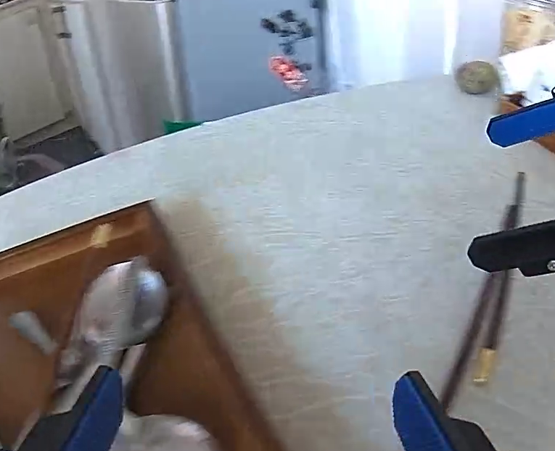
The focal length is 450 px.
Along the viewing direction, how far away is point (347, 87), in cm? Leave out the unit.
109.3
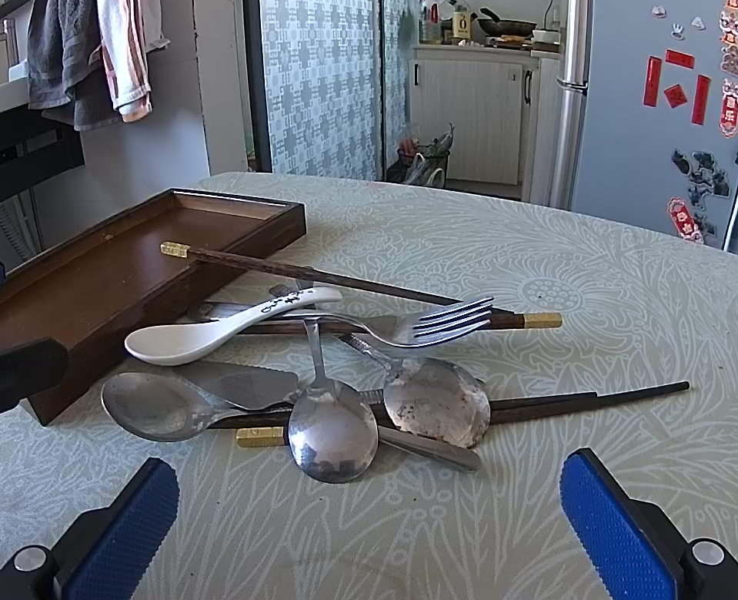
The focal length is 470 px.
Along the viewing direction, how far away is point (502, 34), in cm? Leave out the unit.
202.5
